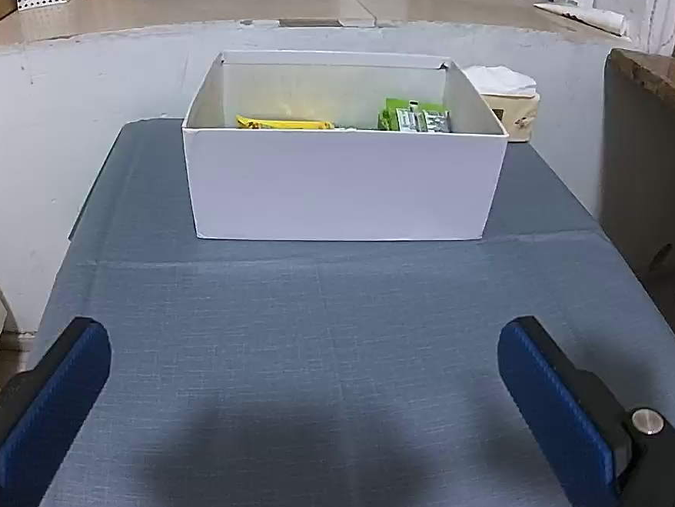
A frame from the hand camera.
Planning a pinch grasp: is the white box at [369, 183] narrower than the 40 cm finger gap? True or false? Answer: true
